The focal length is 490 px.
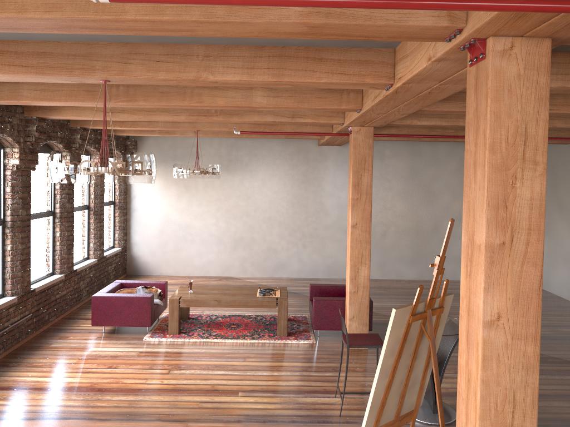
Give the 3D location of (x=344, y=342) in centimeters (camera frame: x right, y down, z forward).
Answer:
(61, 154, 502)

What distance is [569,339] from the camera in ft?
24.4

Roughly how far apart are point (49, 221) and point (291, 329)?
4.23 meters

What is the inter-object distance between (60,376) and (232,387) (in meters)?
2.04

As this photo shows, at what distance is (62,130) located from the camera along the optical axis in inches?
308

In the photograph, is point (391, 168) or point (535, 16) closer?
point (535, 16)

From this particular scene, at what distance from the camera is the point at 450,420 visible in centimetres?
484

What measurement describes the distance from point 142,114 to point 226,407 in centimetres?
388

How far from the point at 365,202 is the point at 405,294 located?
4.05m

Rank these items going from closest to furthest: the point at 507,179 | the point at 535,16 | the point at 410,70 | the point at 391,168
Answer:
the point at 535,16, the point at 507,179, the point at 410,70, the point at 391,168

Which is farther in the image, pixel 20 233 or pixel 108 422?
pixel 20 233

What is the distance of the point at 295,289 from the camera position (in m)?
10.3

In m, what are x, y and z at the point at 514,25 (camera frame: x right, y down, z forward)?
(1.01, -0.73, 2.16)

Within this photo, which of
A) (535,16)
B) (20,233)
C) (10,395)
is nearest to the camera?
(535,16)

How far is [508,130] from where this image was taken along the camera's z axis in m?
2.34

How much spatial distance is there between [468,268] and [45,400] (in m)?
4.68

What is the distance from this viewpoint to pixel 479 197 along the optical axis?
7.94 feet

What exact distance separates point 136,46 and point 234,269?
27.1 ft

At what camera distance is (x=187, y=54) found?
3763 mm

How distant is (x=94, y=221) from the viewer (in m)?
9.58

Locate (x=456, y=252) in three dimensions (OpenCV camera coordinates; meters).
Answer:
(4.00, 1.44, 11.51)

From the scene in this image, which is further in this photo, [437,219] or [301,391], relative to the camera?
[437,219]

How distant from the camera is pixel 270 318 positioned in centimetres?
813
